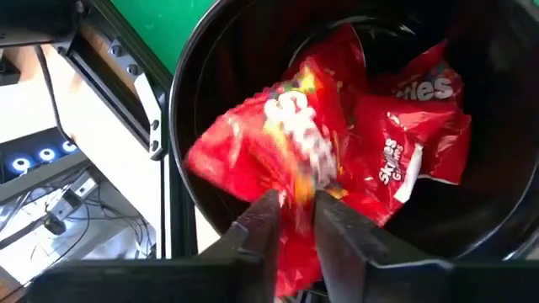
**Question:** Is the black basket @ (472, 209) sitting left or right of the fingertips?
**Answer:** right

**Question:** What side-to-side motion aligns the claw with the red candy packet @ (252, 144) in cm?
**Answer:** 1.8 to the left

